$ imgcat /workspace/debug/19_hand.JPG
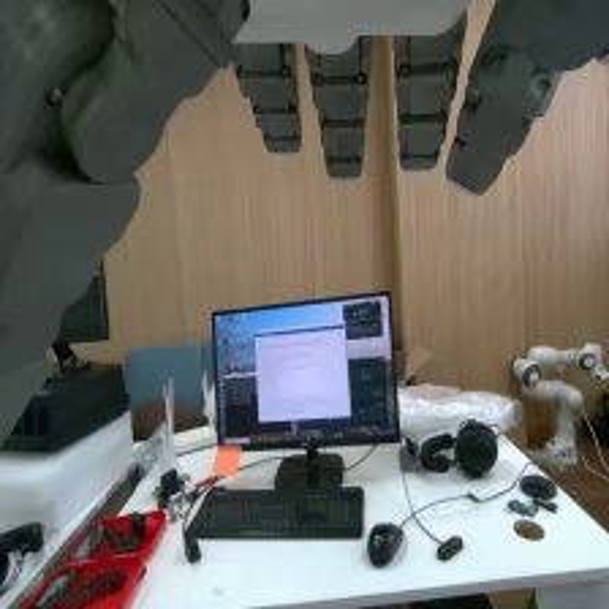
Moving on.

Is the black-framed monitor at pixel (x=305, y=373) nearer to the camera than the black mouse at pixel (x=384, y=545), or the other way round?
black mouse
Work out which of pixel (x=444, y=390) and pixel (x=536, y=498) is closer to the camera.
pixel (x=536, y=498)
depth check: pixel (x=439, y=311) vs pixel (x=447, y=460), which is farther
pixel (x=439, y=311)
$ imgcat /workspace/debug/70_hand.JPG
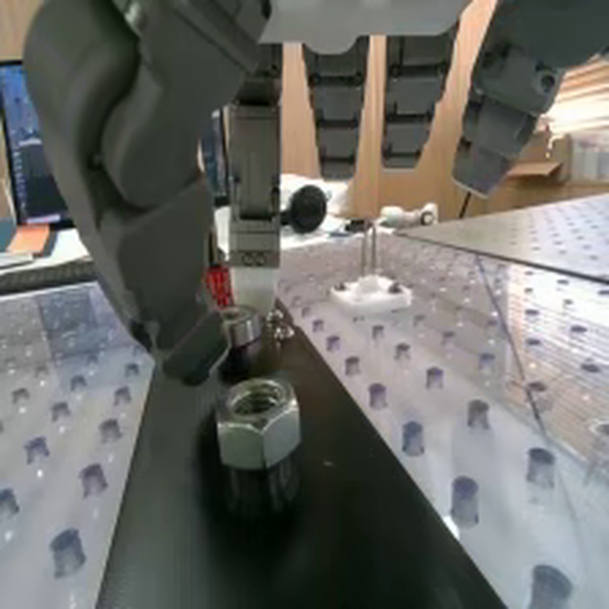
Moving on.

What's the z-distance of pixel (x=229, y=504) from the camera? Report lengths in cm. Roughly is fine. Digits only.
9
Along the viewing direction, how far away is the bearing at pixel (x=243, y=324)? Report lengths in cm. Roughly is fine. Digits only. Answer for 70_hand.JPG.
15
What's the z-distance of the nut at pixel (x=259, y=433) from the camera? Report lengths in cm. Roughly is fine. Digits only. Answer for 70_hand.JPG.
8
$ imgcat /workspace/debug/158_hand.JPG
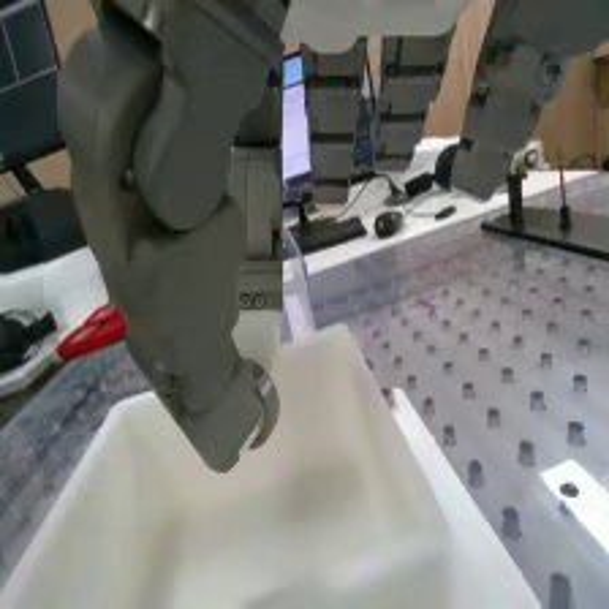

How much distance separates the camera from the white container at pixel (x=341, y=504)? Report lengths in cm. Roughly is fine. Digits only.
16
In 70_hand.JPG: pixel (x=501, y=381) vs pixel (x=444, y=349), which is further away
pixel (x=444, y=349)
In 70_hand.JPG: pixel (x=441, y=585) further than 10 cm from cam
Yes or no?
No
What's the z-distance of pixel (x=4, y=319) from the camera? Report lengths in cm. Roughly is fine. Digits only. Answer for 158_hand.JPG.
81
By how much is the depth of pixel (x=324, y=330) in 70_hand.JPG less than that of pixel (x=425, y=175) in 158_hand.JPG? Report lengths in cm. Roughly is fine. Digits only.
98
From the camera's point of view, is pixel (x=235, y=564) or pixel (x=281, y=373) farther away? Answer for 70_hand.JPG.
pixel (x=281, y=373)
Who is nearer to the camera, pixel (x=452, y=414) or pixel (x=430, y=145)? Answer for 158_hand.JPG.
pixel (x=452, y=414)
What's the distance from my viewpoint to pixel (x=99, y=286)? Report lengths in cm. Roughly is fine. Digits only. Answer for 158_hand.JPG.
117
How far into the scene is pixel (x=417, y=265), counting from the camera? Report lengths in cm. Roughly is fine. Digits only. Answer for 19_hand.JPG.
250
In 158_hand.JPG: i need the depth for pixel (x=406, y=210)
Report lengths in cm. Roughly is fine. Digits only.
104
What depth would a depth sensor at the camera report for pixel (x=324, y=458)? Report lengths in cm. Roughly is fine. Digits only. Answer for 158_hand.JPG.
18
